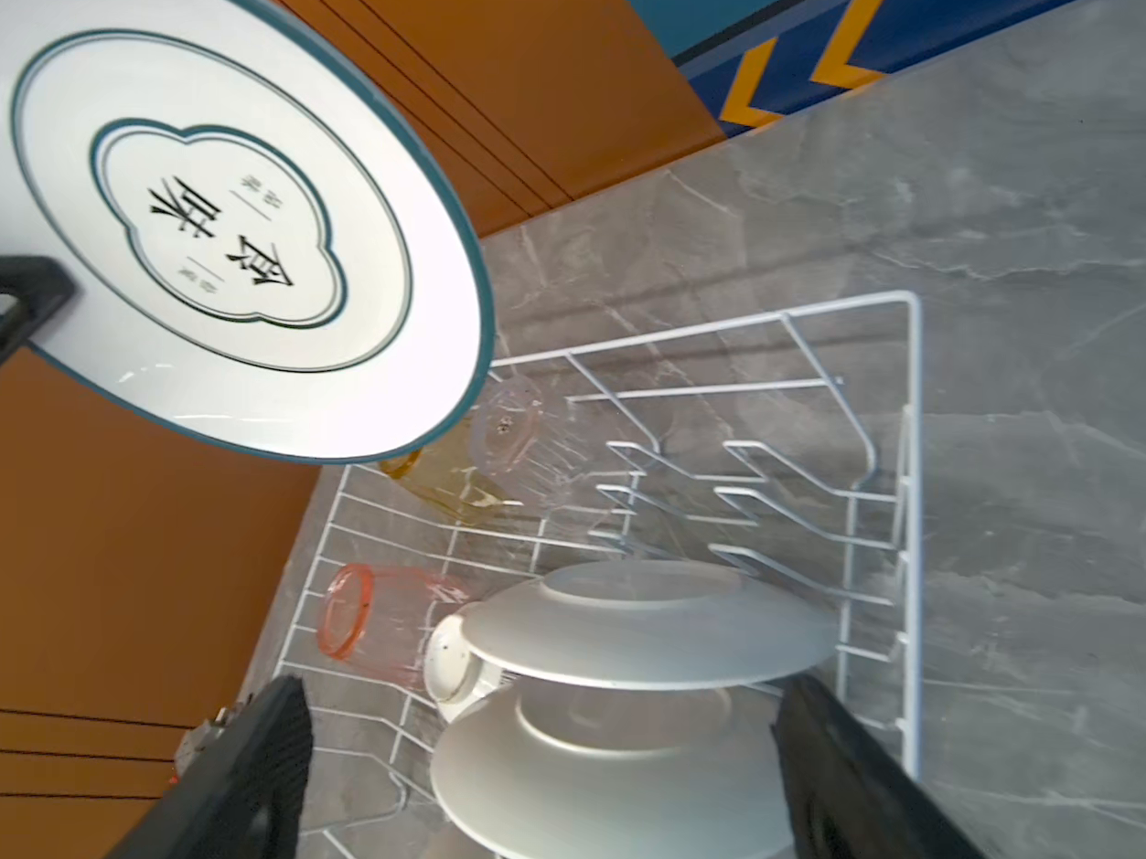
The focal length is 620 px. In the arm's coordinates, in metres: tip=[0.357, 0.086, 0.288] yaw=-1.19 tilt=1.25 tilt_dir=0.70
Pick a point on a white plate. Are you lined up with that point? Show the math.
White plate: pixel (171, 187)
Going straight down, the gripper lands at: (991, 799)
Gap right in the image ~ -0.087 m
Gap up in the image ~ 0.130 m
Image right, in the arm's axes = (cos(yaw), sin(yaw)) = (cos(-1.19), sin(-1.19)) = (0.372, -0.928)
Image up, in the arm's axes = (-sin(yaw), cos(yaw)) = (0.928, 0.372)
Move = gap right * image right + gap up * image up = -0.087 * (0.372, -0.928) + 0.130 * (0.928, 0.372) = (0.088, 0.129) m
New position = tip + move = (0.357, 0.086) + (0.088, 0.129) = (0.445, 0.215) m
Length of the move = sqrt(0.088**2 + 0.129**2) = 0.156 m
Lined up (within 0.02 m)? 0.156 >= 0.02, so no
